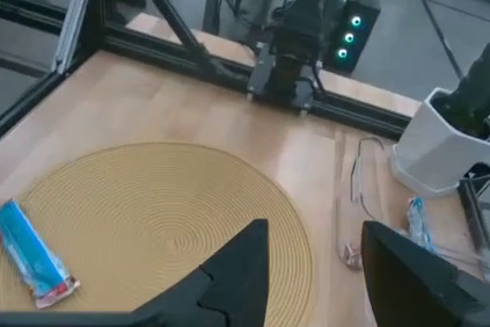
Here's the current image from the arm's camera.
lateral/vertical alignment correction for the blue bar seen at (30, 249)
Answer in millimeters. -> Left: 267 mm, down: 142 mm.
